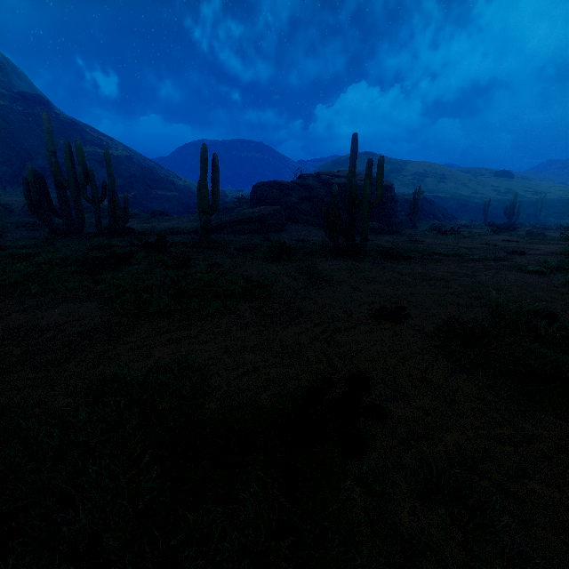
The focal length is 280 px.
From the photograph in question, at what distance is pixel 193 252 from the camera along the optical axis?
376 inches

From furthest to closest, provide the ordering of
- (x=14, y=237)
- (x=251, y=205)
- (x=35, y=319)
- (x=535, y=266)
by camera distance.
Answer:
(x=251, y=205) → (x=14, y=237) → (x=535, y=266) → (x=35, y=319)

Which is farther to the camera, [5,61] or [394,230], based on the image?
[5,61]

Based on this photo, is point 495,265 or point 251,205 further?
point 251,205

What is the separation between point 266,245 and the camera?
10727 millimetres

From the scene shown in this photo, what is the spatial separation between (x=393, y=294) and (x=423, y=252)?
252 inches

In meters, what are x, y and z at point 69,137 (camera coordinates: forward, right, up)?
(44.69, -33.73, 23.11)

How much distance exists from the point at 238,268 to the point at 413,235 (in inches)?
550

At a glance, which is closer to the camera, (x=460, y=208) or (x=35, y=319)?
(x=35, y=319)

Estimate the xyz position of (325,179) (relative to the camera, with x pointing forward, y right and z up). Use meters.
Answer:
(22.97, 3.34, 8.51)

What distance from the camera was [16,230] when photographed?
16125 mm

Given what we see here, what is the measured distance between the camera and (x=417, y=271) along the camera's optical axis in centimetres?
717

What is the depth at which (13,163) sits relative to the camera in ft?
115

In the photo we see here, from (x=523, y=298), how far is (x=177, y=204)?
1846 inches

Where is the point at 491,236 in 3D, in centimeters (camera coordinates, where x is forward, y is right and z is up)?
(1764, 1282, 300)

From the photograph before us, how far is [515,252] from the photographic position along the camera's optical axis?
10.5m

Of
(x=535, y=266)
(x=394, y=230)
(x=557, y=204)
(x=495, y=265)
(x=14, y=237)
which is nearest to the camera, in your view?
(x=535, y=266)

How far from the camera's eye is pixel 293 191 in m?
22.9

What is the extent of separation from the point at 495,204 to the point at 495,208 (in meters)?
0.94

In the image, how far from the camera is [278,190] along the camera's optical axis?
76.7ft

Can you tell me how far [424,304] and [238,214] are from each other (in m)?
16.1

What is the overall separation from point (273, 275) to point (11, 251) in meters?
7.55

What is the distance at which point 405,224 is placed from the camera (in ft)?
102
